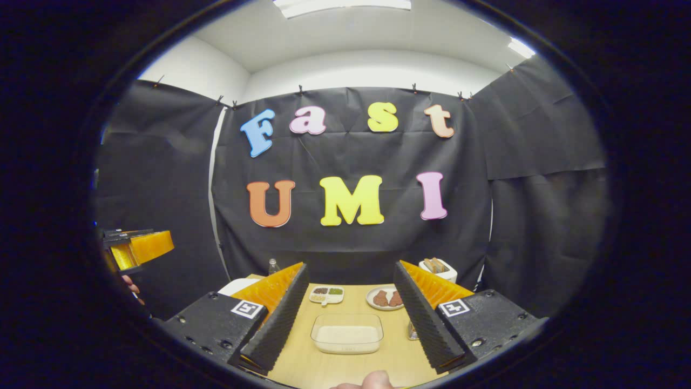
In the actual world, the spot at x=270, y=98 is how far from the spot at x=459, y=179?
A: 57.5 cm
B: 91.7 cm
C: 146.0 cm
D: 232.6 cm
C: 146.0 cm
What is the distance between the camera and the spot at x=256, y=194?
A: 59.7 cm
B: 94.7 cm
B: 94.7 cm
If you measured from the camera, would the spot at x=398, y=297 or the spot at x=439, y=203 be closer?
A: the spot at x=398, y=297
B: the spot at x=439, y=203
A: the spot at x=398, y=297
